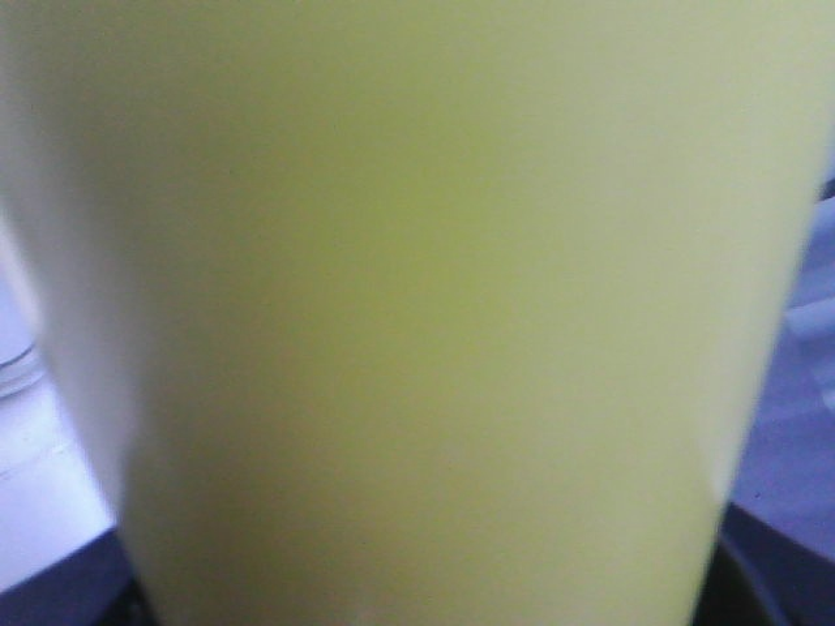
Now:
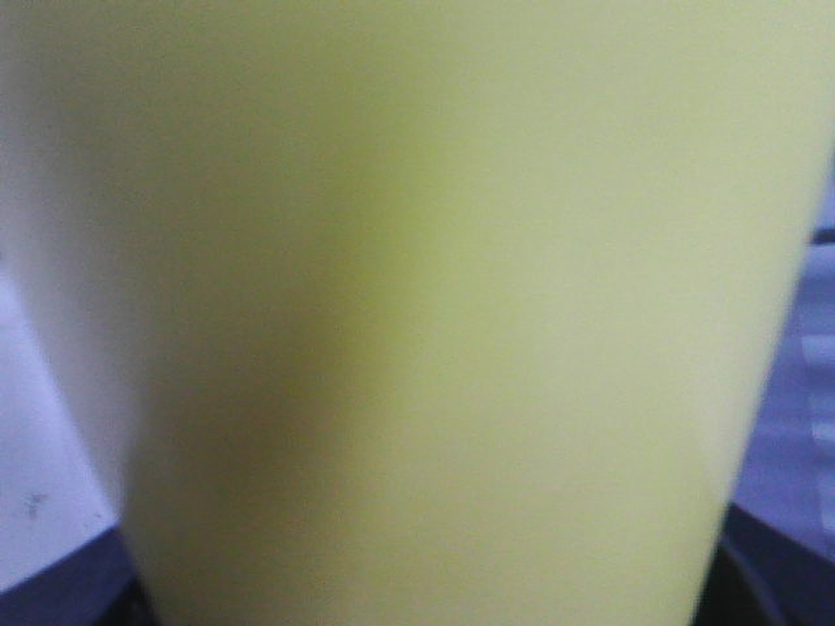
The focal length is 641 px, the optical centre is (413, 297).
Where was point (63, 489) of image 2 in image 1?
hidden
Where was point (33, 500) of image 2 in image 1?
hidden
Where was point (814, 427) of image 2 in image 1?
[825, 394]
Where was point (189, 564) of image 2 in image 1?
on the gripper
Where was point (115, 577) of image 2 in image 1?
on the gripper
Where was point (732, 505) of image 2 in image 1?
on the gripper
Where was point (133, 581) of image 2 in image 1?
on the gripper
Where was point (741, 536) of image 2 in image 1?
on the gripper
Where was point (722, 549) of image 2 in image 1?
on the gripper
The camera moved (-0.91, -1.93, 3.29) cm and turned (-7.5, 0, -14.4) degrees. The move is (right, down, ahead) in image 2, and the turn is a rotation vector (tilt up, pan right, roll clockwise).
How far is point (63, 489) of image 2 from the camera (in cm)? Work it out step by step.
In image 1: hidden, so can't triangulate
Estimated depth ≈ 24.3 cm
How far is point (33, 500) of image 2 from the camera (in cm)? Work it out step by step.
In image 1: hidden, so can't triangulate
Estimated depth ≈ 23.5 cm
